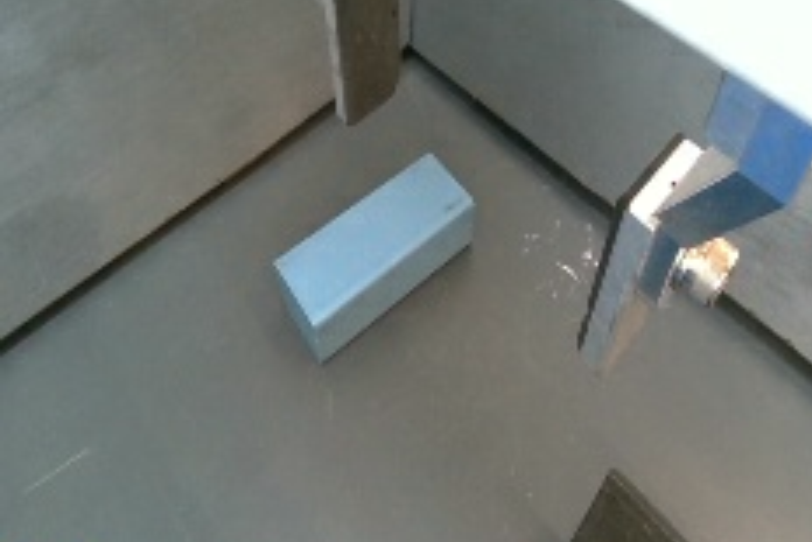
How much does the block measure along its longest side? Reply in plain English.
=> It measures roughly 10.2 cm.
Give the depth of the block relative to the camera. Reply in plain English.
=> Around 27.6 cm.
